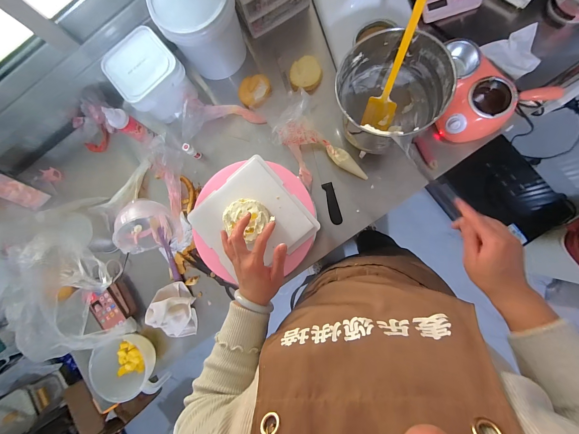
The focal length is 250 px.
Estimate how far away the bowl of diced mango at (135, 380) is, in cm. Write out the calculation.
Edges: (90, 384), (156, 353)
Real span: about 19.6 cm
Span in pixels = sqrt((156 - 90)^2 + (384 - 353)^2) = 73 px
Distance from the camera = focal length * real span / span in pixels = 250 * 19.6 / 73 = 67.1 cm
